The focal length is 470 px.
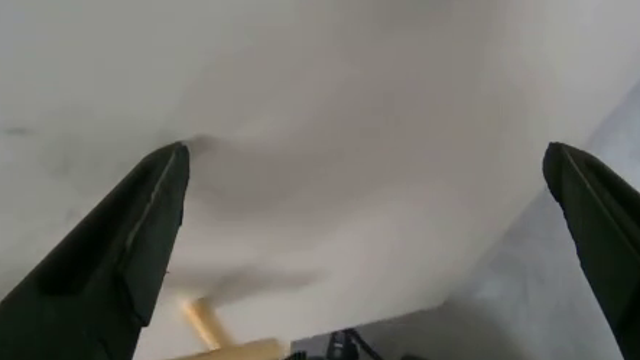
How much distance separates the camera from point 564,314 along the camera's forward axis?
0.60 m

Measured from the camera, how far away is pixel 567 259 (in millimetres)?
612

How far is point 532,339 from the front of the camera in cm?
61.8

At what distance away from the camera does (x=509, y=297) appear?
0.64m

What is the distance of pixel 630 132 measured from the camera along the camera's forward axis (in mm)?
608

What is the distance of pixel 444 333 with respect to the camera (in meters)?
0.67

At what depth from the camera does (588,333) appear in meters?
0.59

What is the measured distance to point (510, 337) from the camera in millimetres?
631
